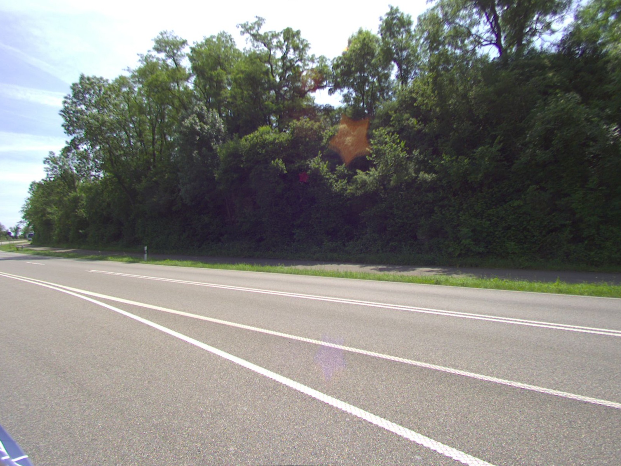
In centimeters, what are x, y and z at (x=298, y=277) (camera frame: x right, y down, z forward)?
(-45, 159, 1438)

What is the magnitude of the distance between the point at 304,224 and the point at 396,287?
50.5ft

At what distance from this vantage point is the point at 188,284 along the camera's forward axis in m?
12.9

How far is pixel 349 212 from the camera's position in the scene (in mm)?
26686

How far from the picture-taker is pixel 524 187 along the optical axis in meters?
18.0

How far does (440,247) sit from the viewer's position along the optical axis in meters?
19.7

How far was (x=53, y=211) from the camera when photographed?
72140 millimetres

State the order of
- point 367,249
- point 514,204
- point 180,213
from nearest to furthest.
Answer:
point 514,204 → point 367,249 → point 180,213

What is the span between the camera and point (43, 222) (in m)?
75.7

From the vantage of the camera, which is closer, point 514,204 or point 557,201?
point 514,204

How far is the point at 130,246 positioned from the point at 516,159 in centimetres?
3873

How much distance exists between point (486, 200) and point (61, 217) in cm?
6819

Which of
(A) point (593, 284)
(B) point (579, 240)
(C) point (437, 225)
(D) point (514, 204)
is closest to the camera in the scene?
(A) point (593, 284)

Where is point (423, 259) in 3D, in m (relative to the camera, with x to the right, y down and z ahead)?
(5.59, 1.28, 19.44)

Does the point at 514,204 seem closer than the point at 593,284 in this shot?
No

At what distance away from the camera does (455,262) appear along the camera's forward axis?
18.5 meters

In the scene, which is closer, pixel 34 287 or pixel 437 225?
pixel 34 287

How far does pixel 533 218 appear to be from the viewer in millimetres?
17161

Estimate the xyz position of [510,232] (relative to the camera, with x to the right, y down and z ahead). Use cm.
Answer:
(897, -1, 1772)

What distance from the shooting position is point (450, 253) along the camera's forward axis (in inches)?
760

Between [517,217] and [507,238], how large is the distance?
0.99 metres

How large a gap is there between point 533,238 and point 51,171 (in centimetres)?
6641

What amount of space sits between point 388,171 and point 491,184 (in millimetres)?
5154
